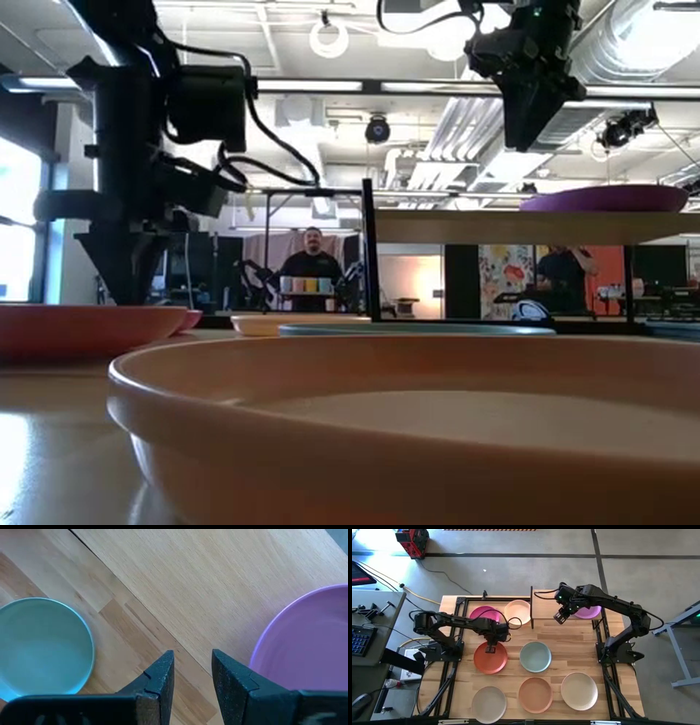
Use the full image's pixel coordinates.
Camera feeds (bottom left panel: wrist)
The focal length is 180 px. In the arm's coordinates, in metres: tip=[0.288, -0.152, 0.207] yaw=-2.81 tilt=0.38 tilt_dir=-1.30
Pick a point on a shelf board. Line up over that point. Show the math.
Shelf board: at (218, 583)
Where the gripper would land: (185, 647)
Offset right in the picture ~ 0.034 m
Offset up in the picture ~ 0.064 m
Picture right, in the arm's axes = (cos(yaw), sin(yaw)) = (cos(-2.81), sin(-2.81)) = (-0.946, -0.326)
Picture up, in the arm's axes = (-sin(yaw), cos(yaw)) = (0.326, -0.946)
Move = offset right * picture right + offset up * picture up = 0.034 * (-0.946, -0.326) + 0.064 * (0.326, -0.946) = (-0.011, -0.072) m
New position = tip + move = (0.288, -0.152) + (-0.011, -0.072) = (0.277, -0.224) m
Length of the move = sqrt((-0.011)**2 + (-0.072)**2) = 0.073 m
Lined up already (within 0.02 m)? 0.073 >= 0.02, so no
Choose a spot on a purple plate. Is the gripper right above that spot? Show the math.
Purple plate: at (304, 643)
Where the gripper would land: (185, 647)
Offset right in the picture ~ 0.128 m
Offset up in the picture ~ 0.003 m
Picture right, in the arm's axes = (cos(yaw), sin(yaw)) = (cos(-2.81), sin(-2.81)) = (-0.946, -0.326)
Picture up, in the arm's axes = (-sin(yaw), cos(yaw)) = (0.326, -0.946)
Move = offset right * picture right + offset up * picture up = 0.128 * (-0.946, -0.326) + 0.003 * (0.326, -0.946) = (-0.120, -0.045) m
New position = tip + move = (0.288, -0.152) + (-0.120, -0.045) = (0.168, -0.197) m
Length of the move = sqrt((-0.120)**2 + (-0.045)**2) = 0.128 m
Lined up (within 0.02 m)? 0.128 >= 0.02, so no
